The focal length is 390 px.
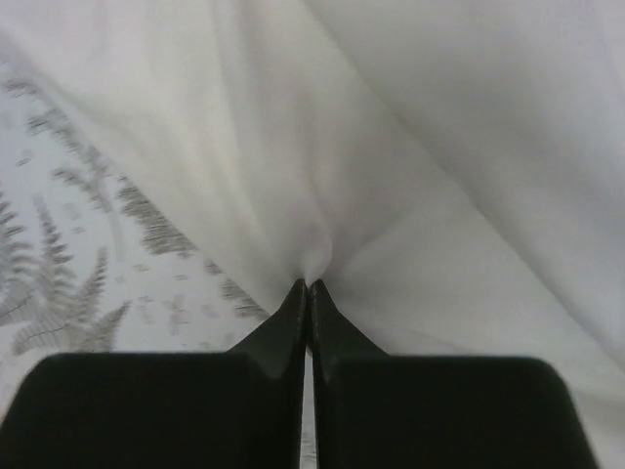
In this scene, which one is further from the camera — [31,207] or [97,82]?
[31,207]

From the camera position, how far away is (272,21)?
13.7 centimetres

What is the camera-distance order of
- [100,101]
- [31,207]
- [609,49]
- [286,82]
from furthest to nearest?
[31,207] > [100,101] > [286,82] > [609,49]

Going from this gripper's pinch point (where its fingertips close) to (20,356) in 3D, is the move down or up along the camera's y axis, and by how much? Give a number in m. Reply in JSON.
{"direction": "down", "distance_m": 0.049}

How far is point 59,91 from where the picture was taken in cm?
16.7

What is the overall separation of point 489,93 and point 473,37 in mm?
18

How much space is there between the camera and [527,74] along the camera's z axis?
11.9cm

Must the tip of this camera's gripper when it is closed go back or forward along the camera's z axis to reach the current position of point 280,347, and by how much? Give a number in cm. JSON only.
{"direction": "back", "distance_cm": 6.7}

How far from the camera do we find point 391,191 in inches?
5.54

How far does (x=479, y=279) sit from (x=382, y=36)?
91 mm

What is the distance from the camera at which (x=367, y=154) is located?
140 mm

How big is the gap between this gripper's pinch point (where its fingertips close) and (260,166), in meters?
0.051

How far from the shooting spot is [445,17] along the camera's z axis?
12.1 cm

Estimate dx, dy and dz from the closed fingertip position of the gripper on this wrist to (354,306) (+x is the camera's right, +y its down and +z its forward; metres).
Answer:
(0.018, 0.008, 0.004)

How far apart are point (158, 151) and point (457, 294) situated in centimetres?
13.3

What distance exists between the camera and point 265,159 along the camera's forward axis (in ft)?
0.492

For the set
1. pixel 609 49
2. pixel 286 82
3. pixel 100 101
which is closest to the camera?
pixel 609 49

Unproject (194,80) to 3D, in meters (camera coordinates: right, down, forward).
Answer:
(-0.047, -0.063, 0.152)

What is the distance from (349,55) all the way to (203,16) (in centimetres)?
5.8

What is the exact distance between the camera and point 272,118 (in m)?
0.146

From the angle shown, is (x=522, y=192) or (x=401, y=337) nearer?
(x=522, y=192)

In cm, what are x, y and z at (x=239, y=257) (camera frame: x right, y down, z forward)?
(-3.1, 0.8, 16.3)

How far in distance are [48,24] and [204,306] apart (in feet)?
0.457

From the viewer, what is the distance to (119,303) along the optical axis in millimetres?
188

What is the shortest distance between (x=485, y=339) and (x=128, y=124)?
16.8 cm

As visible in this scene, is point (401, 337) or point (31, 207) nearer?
point (401, 337)

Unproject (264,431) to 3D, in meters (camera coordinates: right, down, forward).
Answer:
(-0.006, 0.024, 0.047)
